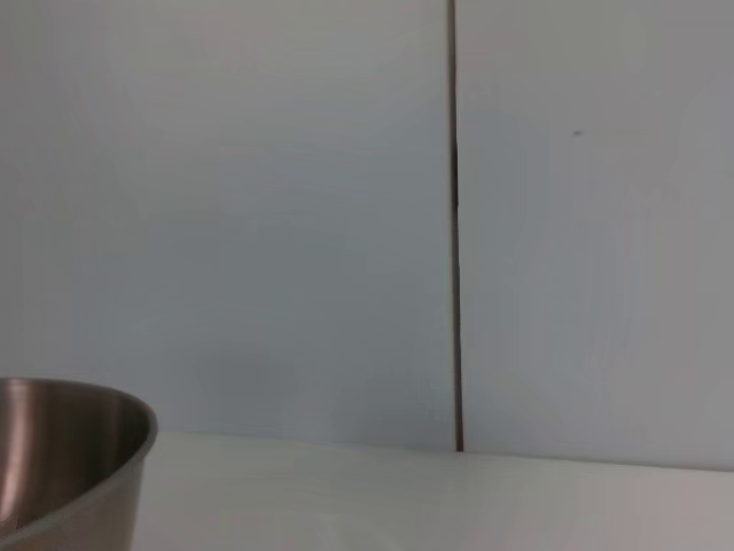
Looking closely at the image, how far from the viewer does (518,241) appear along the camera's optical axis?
455 millimetres

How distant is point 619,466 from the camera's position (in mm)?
467

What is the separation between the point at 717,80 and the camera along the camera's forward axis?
16.27 inches

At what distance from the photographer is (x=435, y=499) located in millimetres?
416

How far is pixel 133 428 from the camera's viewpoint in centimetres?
27.8

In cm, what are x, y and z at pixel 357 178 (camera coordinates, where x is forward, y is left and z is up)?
(47.1, 1.2, 6.7)

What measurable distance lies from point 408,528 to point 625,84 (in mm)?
290

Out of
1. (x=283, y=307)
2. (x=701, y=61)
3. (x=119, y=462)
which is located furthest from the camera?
(x=283, y=307)

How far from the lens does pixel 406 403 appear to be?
495mm

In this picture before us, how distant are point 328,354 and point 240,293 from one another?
0.259 feet

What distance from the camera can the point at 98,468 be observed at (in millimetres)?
295

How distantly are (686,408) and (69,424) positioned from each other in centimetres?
36.6

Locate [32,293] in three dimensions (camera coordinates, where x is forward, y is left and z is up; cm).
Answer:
(55.6, 27.1, -1.3)

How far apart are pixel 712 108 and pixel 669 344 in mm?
147

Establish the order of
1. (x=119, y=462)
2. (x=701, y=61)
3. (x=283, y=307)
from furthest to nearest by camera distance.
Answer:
1. (x=283, y=307)
2. (x=701, y=61)
3. (x=119, y=462)

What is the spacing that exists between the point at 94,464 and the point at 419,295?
24.3 cm

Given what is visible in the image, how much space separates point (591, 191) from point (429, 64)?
130 mm

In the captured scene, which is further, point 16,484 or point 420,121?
point 420,121

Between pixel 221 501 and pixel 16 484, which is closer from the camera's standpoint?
pixel 16 484

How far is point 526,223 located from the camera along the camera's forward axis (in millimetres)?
452

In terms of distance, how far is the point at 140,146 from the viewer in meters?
0.509

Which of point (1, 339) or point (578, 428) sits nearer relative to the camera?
point (578, 428)

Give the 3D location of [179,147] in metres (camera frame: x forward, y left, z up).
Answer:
(0.501, 0.140, 0.093)
